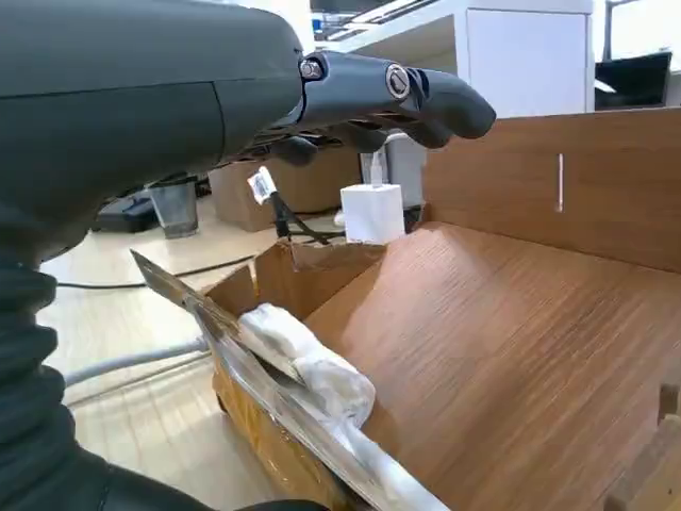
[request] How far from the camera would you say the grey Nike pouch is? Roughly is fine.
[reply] I can't find the grey Nike pouch in this picture.
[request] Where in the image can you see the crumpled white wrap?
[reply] (311,361)
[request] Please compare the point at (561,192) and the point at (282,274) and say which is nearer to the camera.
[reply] The point at (561,192).
